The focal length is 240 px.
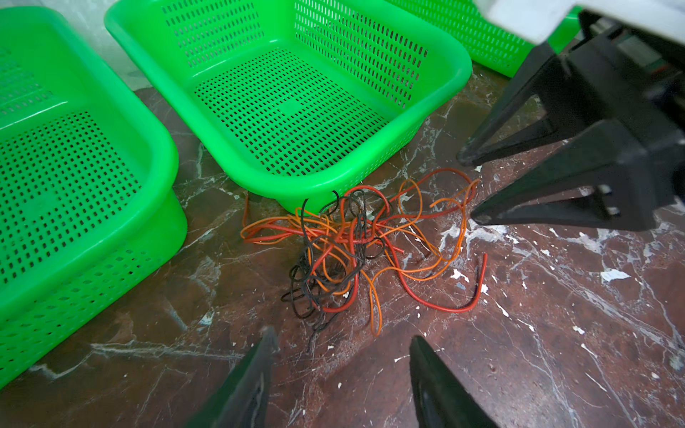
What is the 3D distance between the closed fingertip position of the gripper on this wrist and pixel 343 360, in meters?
0.12

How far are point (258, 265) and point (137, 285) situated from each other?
11.0 centimetres

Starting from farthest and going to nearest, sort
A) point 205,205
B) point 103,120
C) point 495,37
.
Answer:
point 495,37 → point 103,120 → point 205,205

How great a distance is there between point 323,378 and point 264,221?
0.482 feet

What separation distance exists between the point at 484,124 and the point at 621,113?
0.07m

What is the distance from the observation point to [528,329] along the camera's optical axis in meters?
0.21

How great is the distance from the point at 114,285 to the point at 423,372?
23.7cm

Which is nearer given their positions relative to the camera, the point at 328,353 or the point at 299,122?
the point at 328,353

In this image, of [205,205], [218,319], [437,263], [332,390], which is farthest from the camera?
[205,205]

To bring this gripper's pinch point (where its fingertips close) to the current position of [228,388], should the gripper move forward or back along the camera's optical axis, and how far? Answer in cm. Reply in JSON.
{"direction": "back", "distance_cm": 2.6}

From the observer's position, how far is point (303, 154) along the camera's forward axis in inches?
11.57

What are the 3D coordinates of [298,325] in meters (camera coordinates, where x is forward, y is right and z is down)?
(0.208, -0.037, 0.091)

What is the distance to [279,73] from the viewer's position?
0.38 meters

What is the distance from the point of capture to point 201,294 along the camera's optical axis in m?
0.22

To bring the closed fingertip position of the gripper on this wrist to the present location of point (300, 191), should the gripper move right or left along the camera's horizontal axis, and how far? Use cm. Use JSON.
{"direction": "left", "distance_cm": 2.6}

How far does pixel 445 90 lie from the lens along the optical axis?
8.31 inches

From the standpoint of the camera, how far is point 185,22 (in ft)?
1.09

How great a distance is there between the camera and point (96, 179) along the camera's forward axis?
273 mm

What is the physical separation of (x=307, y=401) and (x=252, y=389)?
13.6cm

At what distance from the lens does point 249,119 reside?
32.5 centimetres

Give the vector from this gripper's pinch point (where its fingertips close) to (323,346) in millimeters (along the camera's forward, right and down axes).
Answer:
(106, -14, 53)

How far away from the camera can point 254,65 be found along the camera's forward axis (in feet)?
1.28

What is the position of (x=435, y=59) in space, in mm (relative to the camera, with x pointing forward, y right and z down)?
(264, 103, -157)

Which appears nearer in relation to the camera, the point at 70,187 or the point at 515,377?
the point at 515,377

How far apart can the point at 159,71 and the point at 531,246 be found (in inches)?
15.28

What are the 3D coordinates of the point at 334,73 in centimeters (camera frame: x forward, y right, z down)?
(37.4, -1.0, -20.3)

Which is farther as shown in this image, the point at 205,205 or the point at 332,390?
the point at 205,205
